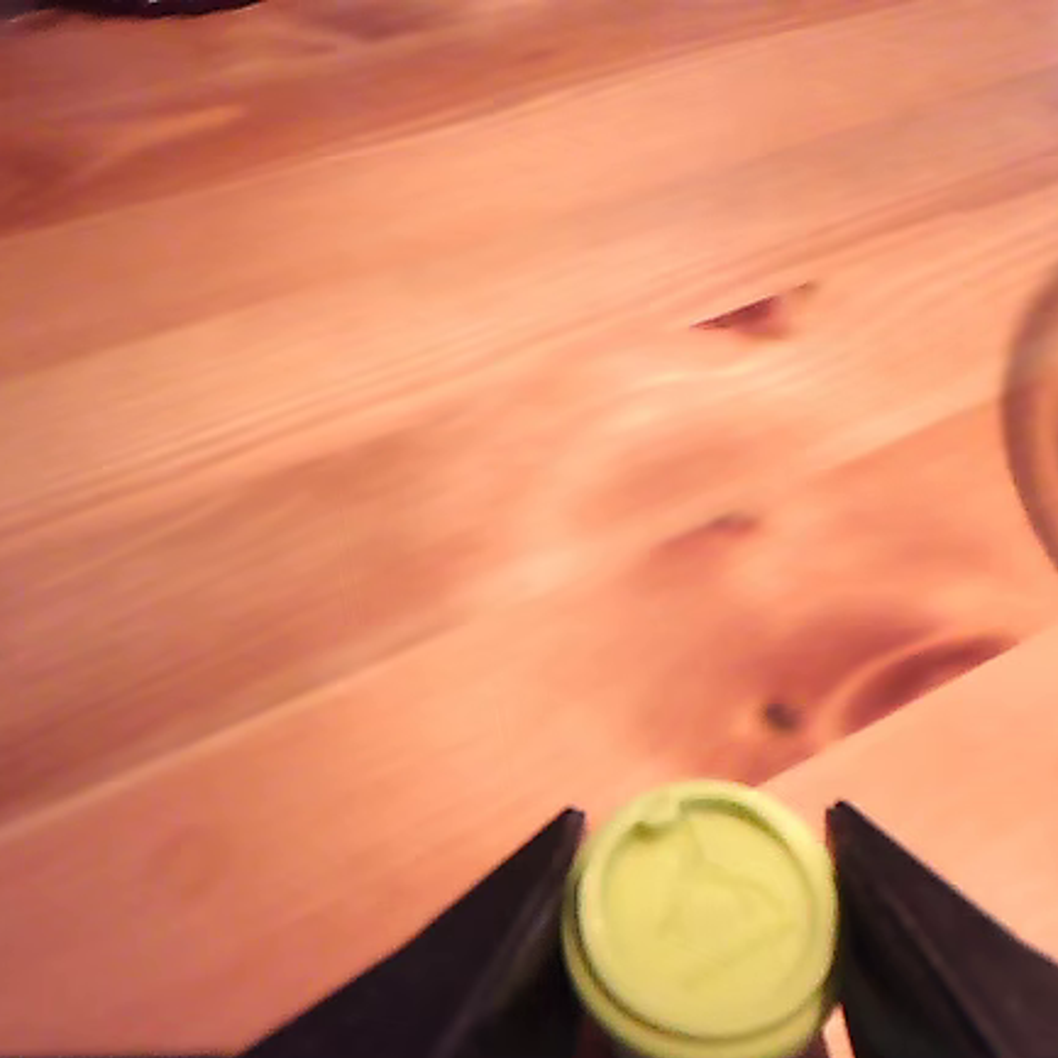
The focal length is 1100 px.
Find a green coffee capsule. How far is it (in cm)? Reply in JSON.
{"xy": [700, 932], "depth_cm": 10.8}
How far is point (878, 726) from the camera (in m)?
0.163
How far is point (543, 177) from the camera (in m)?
0.254
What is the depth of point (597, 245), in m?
0.238
